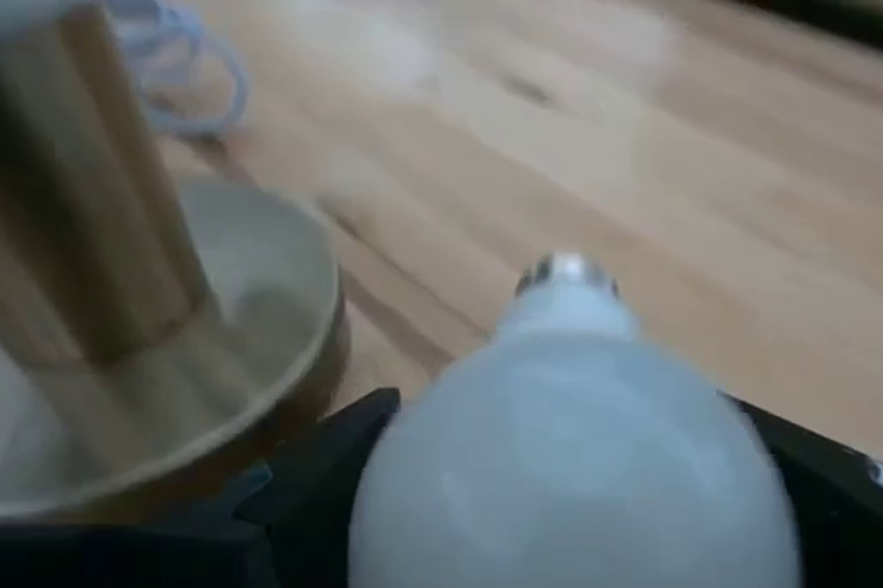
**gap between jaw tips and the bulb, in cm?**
4.5

